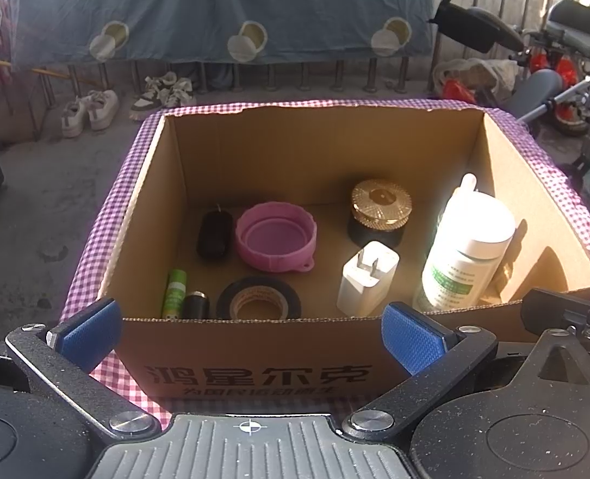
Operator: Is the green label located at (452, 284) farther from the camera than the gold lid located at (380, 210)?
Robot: No.
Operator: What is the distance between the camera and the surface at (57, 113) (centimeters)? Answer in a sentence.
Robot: The distance from the camera to the surface at (57, 113) is 144.8 centimeters.
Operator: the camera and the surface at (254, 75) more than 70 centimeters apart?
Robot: Yes.
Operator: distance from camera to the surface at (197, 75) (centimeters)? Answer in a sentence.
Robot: Measured from the camera, the surface at (197, 75) is 150.0 centimeters away.
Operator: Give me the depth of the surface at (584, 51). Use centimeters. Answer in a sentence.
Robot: Measured from the camera, the surface at (584, 51) is 92.0 centimeters away.
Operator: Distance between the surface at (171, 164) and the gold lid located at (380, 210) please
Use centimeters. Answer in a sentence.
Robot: Taking depth into account, the surface at (171, 164) and the gold lid located at (380, 210) are 18.1 centimeters apart.
